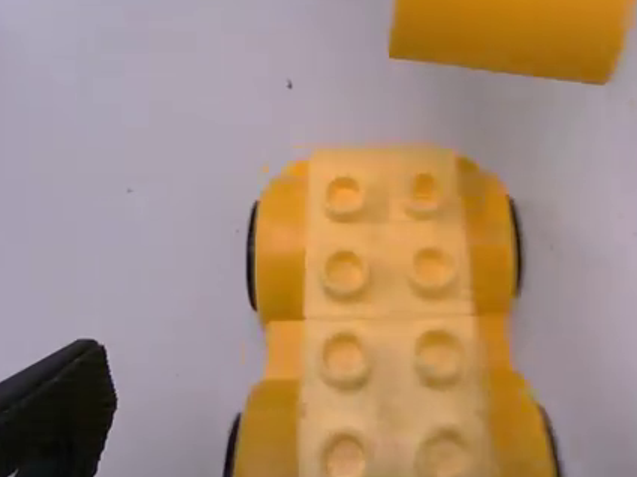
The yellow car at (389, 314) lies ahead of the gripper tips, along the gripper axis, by 13 millimetres.
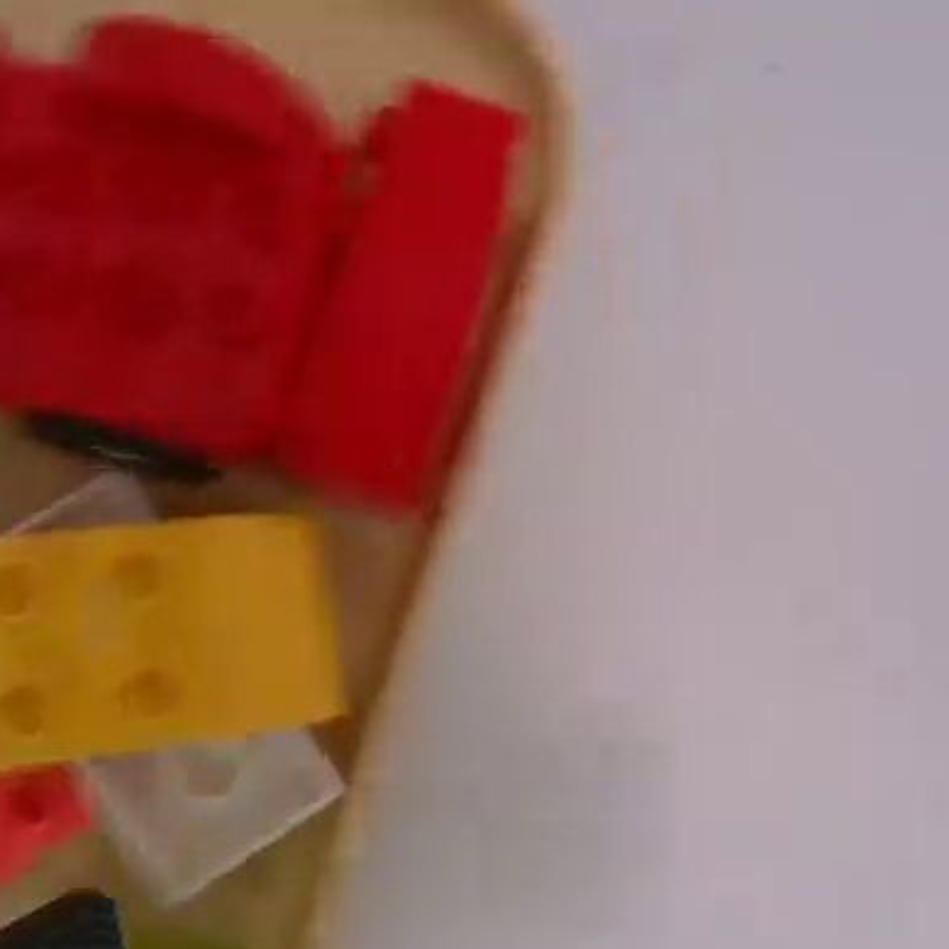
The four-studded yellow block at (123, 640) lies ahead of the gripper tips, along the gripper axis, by 46 millimetres.
